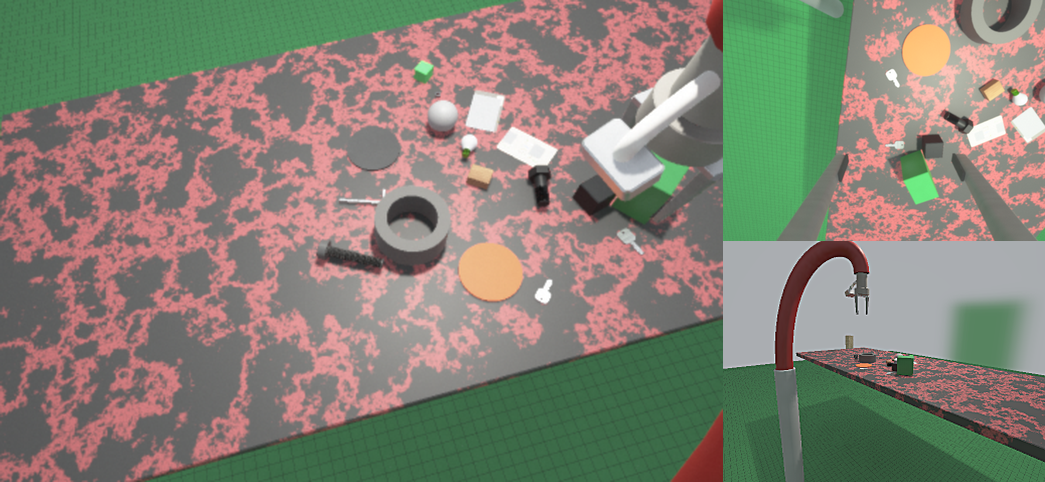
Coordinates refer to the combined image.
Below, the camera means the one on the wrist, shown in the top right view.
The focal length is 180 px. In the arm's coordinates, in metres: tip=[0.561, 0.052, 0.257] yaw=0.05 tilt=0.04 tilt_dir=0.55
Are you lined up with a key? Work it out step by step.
Key: at (892, 76)
Where the gripper would land: (890, 78)
Gap right in the picture ≈ 0.004 m
Gap up in the picture ≈ 0.002 m
Picture right, in the arm's axes = (cos(yaw), sin(yaw)) = (cos(0.05), sin(0.05)) = (0.999, 0.050)
Picture up, in the arm's axes = (-sin(yaw), cos(yaw)) = (-0.050, 0.999)
Move = gap right × picture right + gap up × picture up = 0.004 × (0.999, 0.050) + 0.002 × (-0.050, 0.999) = (0.004, 0.002) m
New position = tip + move = (0.561, 0.052) + (0.004, 0.002) = (0.565, 0.054) m
Length of the move = √(0.004² + 0.002²) = 0.004 m
Lined up (within 0.02 m)? 0.004 < 0.02, so yes
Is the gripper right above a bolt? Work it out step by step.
Bolt: at (961, 124)
Where the gripper would land: (890, 78)
Gap right in the picture ≈ 0.154 m
Gap up in the picture ≈ -0.098 m
Picture right, in the arm's axes = (cos(yaw), sin(yaw)) = (cos(0.05), sin(0.05)) = (0.999, 0.050)
Picture up, in the arm's axes = (-sin(yaw), cos(yaw)) = (-0.050, 0.999)
Move = gap right × picture right + gap up × picture up = 0.154 × (0.999, 0.050) + (-0.098) × (-0.050, 0.999) = (0.159, -0.090) m
New position = tip + move = (0.561, 0.052) + (0.159, -0.090) = (0.720, -0.038) m
Length of the move = √(0.159² + (-0.090)²) = 0.183 m
Lined up (within 0.02 m)? 0.183 ≥ 0.02, so no
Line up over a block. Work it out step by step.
Block: at (918, 177)
Where the gripper would land: (890, 78)
Gap right in the picture ≈ 0.052 m
Gap up in the picture ≈ -0.192 m
Picture right, in the arm's axes = (cos(yaw), sin(yaw)) = (cos(0.05), sin(0.05)) = (0.999, 0.050)
Picture up, in the arm's axes = (-sin(yaw), cos(yaw)) = (-0.050, 0.999)
Move = gap right × picture right + gap up × picture up = 0.052 × (0.999, 0.050) + (-0.192) × (-0.050, 0.999) = (0.062, -0.189) m
New position = tip + move = (0.561, 0.052) + (0.062, -0.189) = (0.623, -0.137) m
Length of the move = √(0.062² + (-0.189)²) = 0.199 m
Lined up to begin with (within 0.02 m)? 0.199 ≥ 0.02, so no
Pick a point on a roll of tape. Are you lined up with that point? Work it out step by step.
Roll of tape: at (1011, 27)
Where the gripper would land: (890, 78)
Gap right in the picture ≈ 0.208 m
Gap up in the picture ≈ 0.088 m
Picture right, in the arm's axes = (cos(yaw), sin(yaw)) = (cos(0.05), sin(0.05)) = (0.999, 0.050)
Picture up, in the arm's axes = (-sin(yaw), cos(yaw)) = (-0.050, 0.999)
Move = gap right × picture right + gap up × picture up = 0.208 × (0.999, 0.050) + 0.088 × (-0.050, 0.999) = (0.203, 0.098) m
New position = tip + move = (0.561, 0.052) + (0.203, 0.098) = (0.764, 0.150) m
Length of the move = √(0.203² + 0.098²) = 0.225 m
Lined up (within 0.02 m)? 0.225 ≥ 0.02, so no
